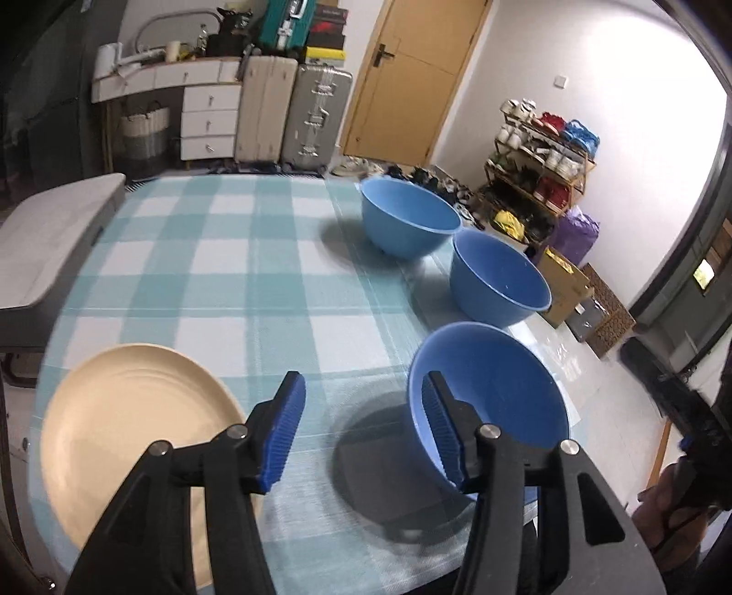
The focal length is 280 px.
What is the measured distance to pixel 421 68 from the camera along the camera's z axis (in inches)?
66.47

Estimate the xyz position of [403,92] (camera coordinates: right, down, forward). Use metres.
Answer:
(0.330, -1.761, 1.840)

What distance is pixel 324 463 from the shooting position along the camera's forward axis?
206mm

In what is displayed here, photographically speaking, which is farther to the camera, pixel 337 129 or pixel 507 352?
pixel 337 129

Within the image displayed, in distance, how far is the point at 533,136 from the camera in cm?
130.8

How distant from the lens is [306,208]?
0.47 meters

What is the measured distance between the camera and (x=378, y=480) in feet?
0.68

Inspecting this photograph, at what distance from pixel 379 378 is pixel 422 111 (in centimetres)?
252.9

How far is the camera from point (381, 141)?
215.7 centimetres

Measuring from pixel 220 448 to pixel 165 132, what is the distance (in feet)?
6.36

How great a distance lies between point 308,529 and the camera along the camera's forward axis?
0.16m

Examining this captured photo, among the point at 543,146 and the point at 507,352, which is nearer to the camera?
the point at 507,352

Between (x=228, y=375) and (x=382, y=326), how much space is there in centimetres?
18.1

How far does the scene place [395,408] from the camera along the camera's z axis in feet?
0.86

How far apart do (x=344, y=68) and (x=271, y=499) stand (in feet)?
7.75

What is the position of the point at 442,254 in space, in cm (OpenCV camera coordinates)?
(14.3, -9.0, 49.4)

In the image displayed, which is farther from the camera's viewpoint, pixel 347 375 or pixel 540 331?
pixel 540 331

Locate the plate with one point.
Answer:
[132, 420]
